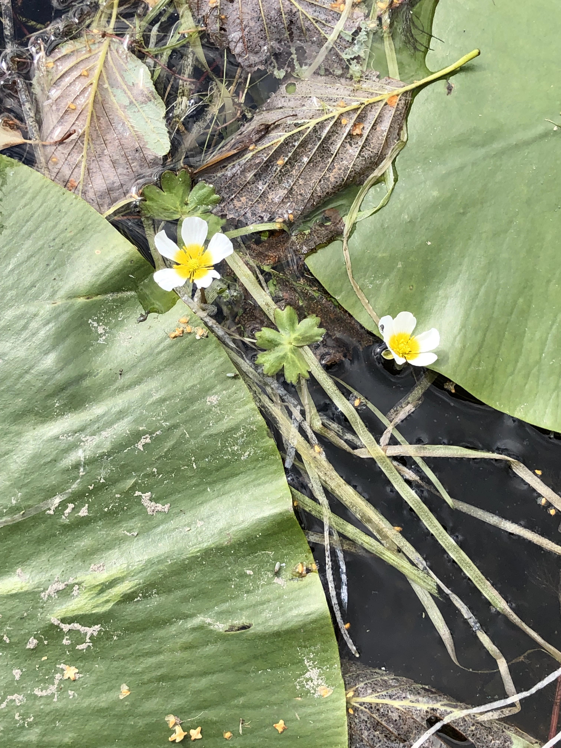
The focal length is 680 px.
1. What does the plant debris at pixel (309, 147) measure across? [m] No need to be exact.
~0.03 meters
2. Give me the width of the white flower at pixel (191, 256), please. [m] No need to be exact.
~0.02 meters
